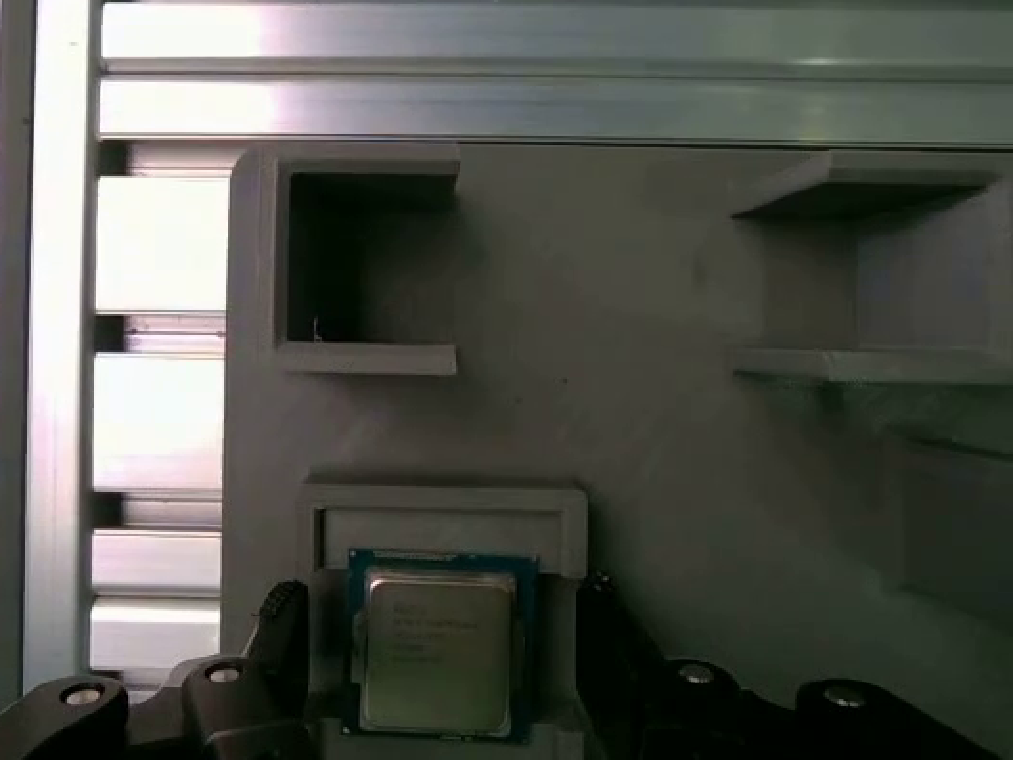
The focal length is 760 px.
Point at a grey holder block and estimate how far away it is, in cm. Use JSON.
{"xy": [887, 251], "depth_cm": 15.0}
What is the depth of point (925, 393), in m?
0.162
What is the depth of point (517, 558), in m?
0.152
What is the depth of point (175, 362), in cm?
17.1
